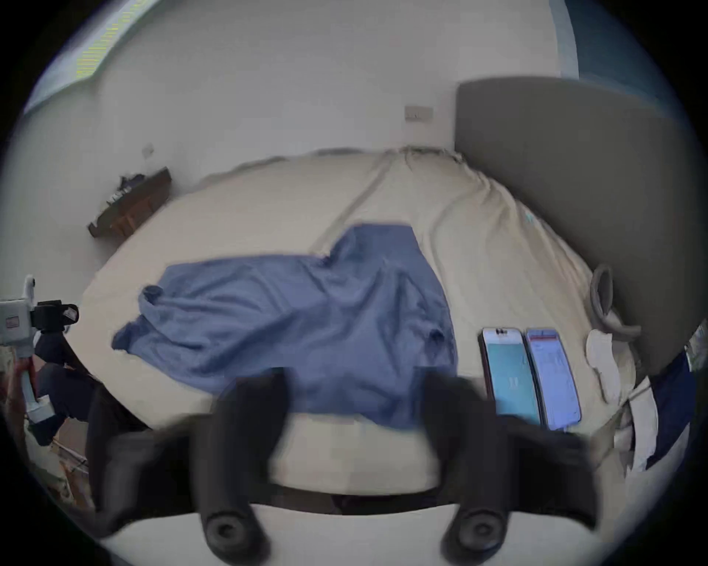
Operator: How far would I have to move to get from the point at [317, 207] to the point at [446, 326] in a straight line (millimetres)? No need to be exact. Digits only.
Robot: 474
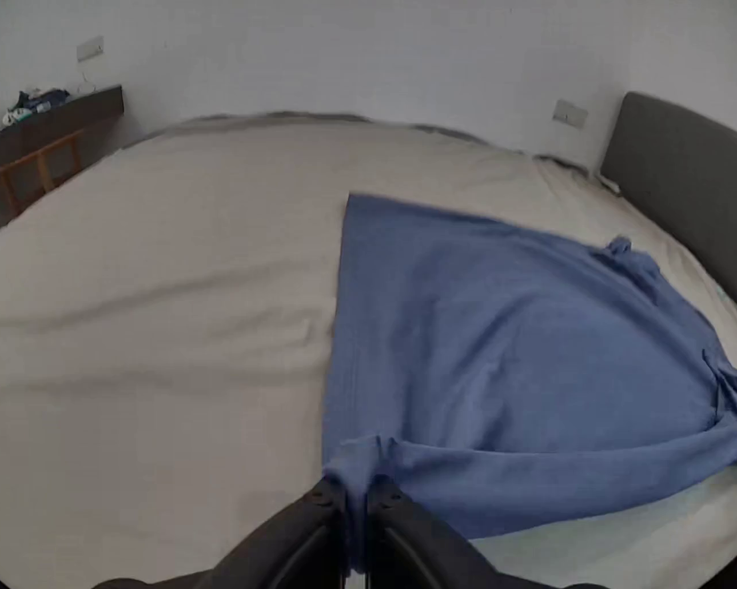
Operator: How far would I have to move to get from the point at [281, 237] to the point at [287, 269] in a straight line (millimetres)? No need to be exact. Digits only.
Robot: 74
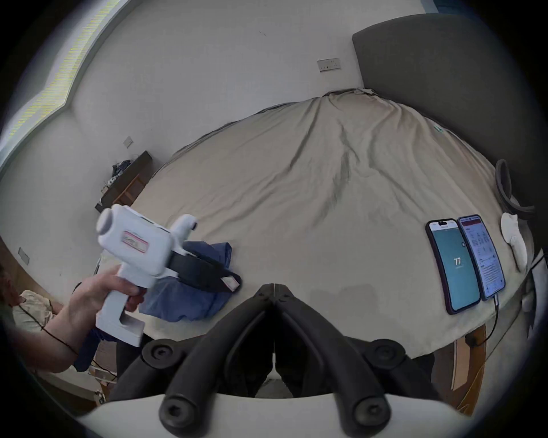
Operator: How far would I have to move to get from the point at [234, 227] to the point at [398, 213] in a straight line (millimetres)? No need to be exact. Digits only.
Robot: 339
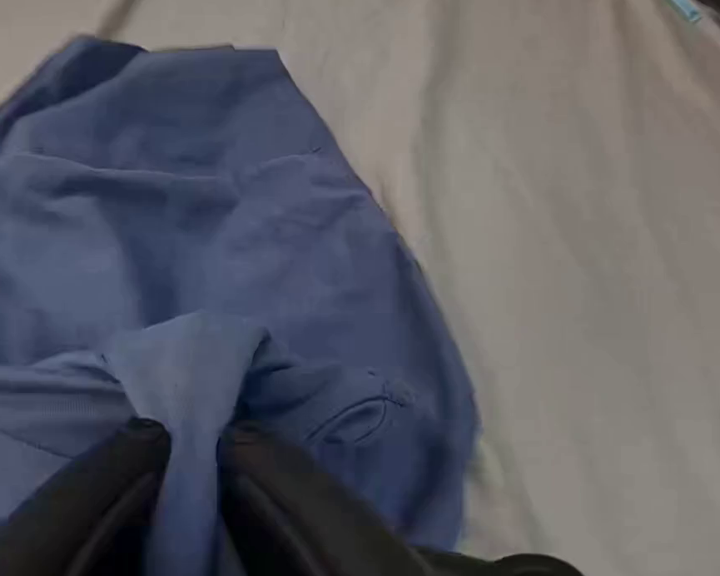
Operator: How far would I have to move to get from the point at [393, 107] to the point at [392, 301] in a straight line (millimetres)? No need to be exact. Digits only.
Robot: 126
